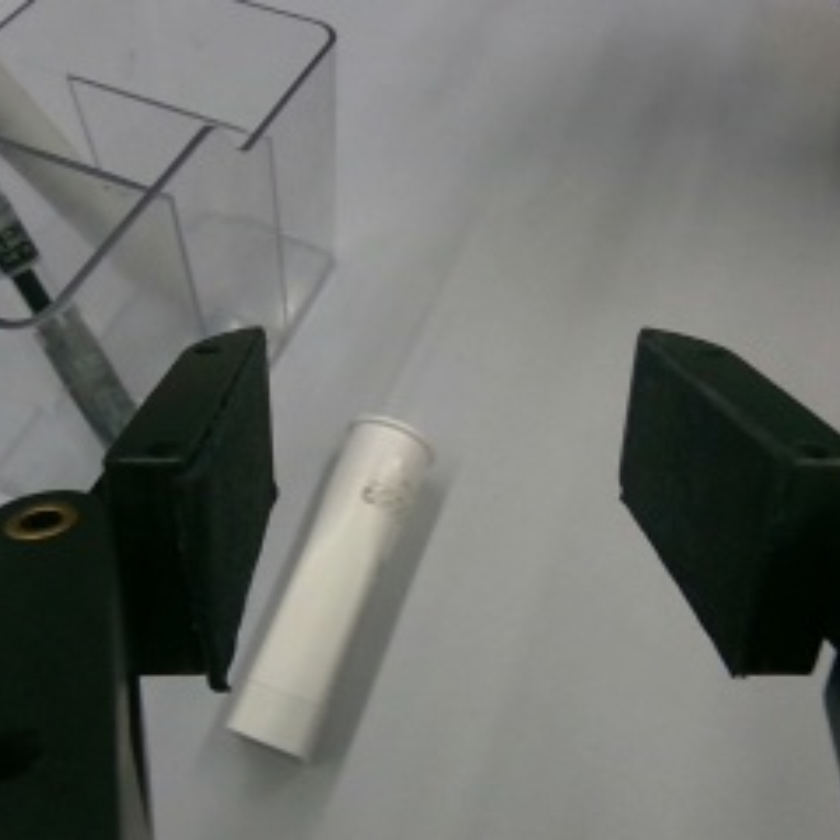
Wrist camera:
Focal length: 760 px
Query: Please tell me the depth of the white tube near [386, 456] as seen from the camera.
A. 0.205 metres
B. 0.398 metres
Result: A. 0.205 metres
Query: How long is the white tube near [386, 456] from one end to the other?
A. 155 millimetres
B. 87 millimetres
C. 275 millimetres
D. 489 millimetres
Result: B. 87 millimetres
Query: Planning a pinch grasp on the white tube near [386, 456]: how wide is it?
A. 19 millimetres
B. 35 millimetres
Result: A. 19 millimetres
